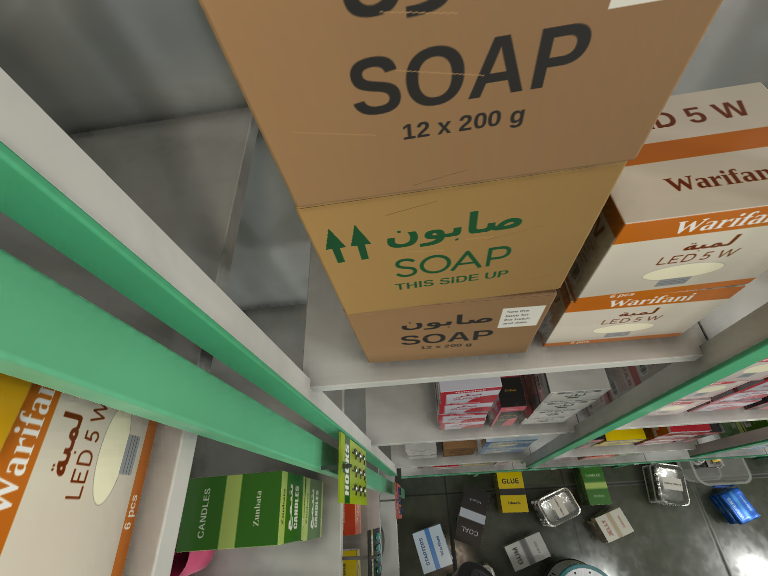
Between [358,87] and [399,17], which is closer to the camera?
[399,17]

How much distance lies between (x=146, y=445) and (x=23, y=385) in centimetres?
11.8

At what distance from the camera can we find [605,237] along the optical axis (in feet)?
0.96

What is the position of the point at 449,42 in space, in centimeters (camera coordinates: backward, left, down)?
(-15.4, -2.7, -10.0)

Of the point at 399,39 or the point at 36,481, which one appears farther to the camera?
the point at 36,481

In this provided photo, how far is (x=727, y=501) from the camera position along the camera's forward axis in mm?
1723

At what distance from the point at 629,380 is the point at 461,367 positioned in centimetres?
42.0

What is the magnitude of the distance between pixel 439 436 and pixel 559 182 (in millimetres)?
788

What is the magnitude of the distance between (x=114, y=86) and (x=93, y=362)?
482 millimetres

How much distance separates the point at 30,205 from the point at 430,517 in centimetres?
217.2

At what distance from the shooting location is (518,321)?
391 millimetres

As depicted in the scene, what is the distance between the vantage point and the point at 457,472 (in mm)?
1693

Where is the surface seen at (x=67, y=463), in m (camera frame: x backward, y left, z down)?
(-0.236, 0.198, 0.110)

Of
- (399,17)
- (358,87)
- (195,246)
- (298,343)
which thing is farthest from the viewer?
(298,343)

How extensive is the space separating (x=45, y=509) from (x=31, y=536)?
13mm

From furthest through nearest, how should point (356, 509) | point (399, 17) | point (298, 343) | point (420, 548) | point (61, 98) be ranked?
point (420, 548) > point (356, 509) > point (298, 343) > point (61, 98) > point (399, 17)

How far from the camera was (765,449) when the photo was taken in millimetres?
1588

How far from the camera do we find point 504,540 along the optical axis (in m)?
1.84

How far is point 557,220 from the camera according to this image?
0.26m

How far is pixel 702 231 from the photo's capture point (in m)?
0.28

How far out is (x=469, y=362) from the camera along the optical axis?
18.65 inches

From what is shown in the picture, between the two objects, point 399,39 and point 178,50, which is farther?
point 178,50

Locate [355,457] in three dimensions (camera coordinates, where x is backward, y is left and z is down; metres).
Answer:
(-0.692, 0.052, 0.311)
